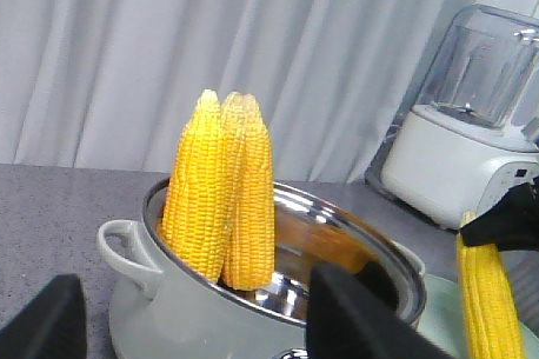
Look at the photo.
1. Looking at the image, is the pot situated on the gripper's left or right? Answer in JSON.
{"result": "right"}
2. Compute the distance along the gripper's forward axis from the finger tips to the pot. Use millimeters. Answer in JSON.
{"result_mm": 219}
